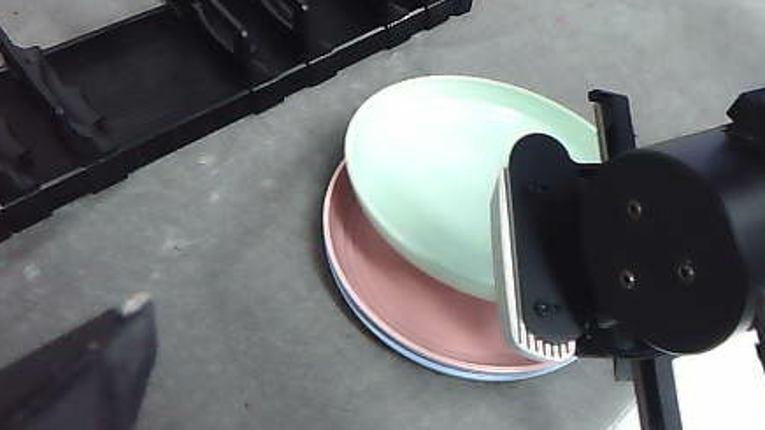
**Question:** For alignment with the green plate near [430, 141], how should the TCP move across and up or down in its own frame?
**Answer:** 2.0cm to the left, 13.3cm down

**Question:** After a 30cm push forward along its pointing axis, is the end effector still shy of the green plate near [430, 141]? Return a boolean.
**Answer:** true

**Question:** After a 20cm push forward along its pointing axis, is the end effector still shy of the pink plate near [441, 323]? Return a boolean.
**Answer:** true

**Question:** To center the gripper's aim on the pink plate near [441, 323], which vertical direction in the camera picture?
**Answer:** down

